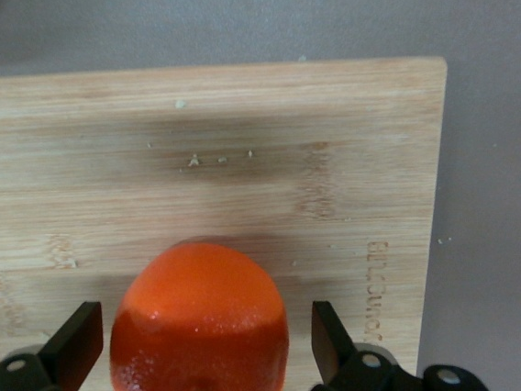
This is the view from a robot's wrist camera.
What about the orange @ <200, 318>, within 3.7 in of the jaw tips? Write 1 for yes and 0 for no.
1

